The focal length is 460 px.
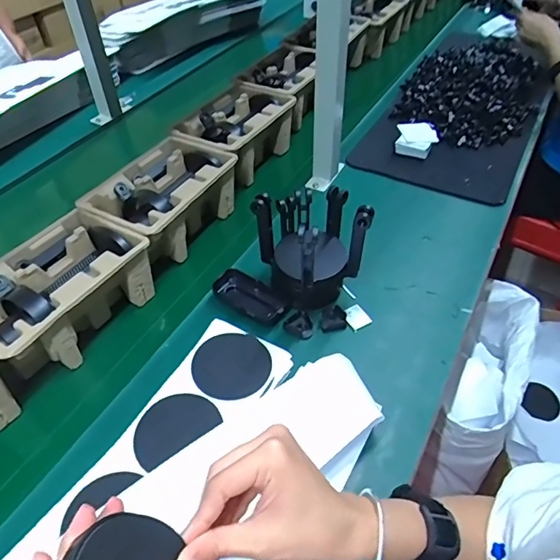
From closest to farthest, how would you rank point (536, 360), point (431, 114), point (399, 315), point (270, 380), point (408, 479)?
point (408, 479)
point (270, 380)
point (399, 315)
point (431, 114)
point (536, 360)

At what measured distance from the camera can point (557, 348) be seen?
1.105 metres

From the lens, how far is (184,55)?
4.441 ft

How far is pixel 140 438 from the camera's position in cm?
49.9

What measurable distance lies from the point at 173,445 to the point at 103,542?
0.261 metres

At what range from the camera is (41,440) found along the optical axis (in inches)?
23.61

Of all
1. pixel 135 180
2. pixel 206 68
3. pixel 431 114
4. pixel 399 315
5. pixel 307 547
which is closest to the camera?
pixel 307 547

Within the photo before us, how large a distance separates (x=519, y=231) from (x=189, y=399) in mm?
1057

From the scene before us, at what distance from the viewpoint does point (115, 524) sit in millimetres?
251

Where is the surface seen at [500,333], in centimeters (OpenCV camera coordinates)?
(47.3, 11.5, 99.2)

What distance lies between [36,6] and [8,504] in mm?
2269

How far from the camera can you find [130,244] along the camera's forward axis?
0.629 metres

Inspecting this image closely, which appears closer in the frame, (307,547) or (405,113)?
(307,547)

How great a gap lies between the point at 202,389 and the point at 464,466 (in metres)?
0.567

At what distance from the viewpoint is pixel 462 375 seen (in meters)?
0.868

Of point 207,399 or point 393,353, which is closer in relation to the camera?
point 207,399

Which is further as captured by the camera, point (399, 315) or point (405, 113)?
point (405, 113)

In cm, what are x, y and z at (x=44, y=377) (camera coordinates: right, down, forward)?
(-30.8, 12.7, 60.5)

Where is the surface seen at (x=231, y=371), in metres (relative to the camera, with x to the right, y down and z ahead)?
(-0.058, 0.110, 0.556)

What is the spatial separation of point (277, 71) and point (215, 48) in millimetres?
617

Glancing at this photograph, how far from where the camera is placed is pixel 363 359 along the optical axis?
23.26 inches

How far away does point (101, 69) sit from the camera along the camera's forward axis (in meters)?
1.005

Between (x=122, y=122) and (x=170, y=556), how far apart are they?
1.053m
